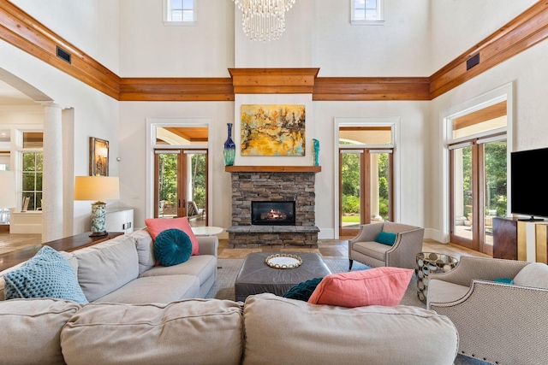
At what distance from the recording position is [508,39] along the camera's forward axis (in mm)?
4086

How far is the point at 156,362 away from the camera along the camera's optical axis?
0.87m

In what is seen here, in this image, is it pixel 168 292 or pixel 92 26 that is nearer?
pixel 168 292

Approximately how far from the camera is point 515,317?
5.67 ft

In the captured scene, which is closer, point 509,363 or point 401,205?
point 509,363

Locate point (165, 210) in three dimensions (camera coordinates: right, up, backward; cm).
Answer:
(-261, -68, -640)

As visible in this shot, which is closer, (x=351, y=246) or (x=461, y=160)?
(x=351, y=246)

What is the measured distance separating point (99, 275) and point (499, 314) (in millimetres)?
2890

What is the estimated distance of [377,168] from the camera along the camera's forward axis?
635cm

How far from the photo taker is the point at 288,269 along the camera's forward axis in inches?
110

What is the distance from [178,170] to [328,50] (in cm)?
453

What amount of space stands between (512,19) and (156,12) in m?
6.83

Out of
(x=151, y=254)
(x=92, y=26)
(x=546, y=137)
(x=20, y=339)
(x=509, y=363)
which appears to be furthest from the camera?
(x=92, y=26)

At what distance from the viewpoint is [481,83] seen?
467 cm

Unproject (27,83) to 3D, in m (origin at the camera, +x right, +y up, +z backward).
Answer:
(-3.55, 1.43, -3.84)

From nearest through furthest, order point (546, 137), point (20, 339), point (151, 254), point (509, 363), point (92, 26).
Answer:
point (20, 339), point (509, 363), point (151, 254), point (546, 137), point (92, 26)

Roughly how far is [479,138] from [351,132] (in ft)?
8.11

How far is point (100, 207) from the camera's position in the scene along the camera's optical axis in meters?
3.52

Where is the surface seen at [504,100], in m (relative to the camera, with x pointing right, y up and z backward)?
(3.73, 1.33, -4.29)

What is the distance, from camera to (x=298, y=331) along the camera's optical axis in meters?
0.91

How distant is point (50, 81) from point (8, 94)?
105 inches

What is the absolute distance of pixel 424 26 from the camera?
614 cm

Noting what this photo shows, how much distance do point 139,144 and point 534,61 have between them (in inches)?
287
